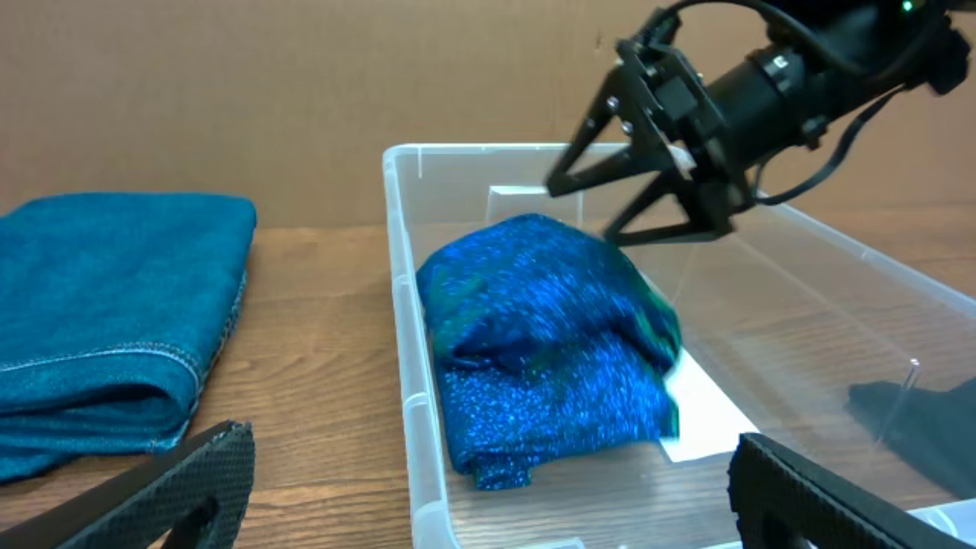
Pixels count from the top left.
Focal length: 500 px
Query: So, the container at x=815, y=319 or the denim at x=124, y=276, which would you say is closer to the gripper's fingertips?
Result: container
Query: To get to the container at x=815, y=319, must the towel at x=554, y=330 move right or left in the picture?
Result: right
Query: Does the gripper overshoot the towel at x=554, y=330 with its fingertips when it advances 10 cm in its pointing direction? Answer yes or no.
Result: no
